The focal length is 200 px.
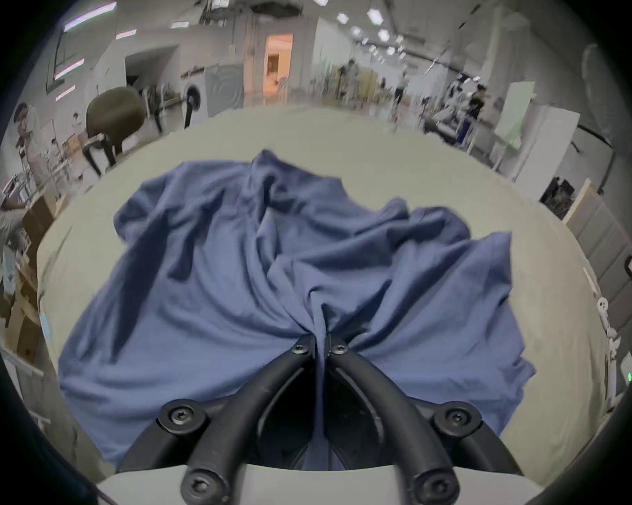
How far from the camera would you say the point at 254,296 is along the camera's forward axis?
0.482 ft

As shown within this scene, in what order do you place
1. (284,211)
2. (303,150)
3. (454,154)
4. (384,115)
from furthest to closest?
(384,115) → (454,154) → (303,150) → (284,211)

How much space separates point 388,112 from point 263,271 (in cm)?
580.6

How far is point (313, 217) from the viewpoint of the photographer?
0.198m

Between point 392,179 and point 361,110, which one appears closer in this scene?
point 392,179

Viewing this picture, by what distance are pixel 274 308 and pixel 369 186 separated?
23.0 centimetres

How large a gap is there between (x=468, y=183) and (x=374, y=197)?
0.359 meters

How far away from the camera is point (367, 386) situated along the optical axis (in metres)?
0.060

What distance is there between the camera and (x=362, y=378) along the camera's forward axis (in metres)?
0.065

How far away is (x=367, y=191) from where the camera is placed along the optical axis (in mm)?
269

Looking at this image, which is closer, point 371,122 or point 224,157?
point 224,157

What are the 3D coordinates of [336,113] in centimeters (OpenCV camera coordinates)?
(8.5, -59.4, 69.4)

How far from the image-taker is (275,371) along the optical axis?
70 millimetres

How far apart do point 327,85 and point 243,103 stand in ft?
14.727

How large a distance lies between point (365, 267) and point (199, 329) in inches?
6.06

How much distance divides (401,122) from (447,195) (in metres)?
4.549

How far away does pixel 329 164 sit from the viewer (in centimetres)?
31.5

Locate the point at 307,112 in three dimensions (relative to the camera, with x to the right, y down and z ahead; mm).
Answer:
(-38, -549, 640)

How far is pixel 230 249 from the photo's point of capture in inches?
6.73

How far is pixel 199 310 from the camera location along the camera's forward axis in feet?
0.467

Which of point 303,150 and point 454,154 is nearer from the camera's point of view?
point 303,150

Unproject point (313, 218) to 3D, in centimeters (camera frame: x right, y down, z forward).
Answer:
(-0.3, -3.5, 19.8)

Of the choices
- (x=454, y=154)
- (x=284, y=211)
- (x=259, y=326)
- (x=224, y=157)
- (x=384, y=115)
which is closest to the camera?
(x=259, y=326)
